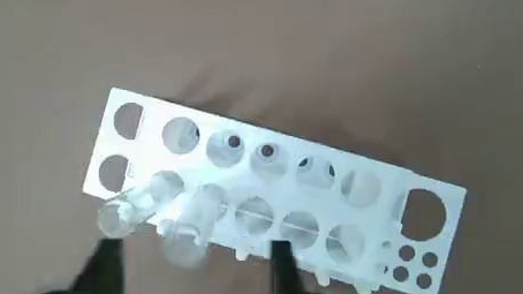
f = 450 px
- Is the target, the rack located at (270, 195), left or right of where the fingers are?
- right
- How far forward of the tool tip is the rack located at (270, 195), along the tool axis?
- 0.113 m
